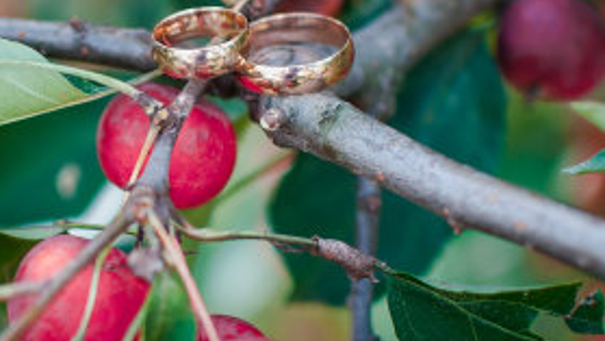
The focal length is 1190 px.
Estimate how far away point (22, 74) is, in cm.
22.8
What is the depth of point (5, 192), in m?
0.335
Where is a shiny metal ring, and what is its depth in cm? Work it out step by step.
Position in the image: (287, 51)
Edges: (237, 68), (352, 44)
Apparent size = sqrt((352 - 237)^2 + (68 - 44)^2) = 117 px
Real size: about 2.5 cm
Distance = focal length * real size / apparent size = 1190 * 2.5 / 117 = 25.4 cm
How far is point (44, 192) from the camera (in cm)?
33.6
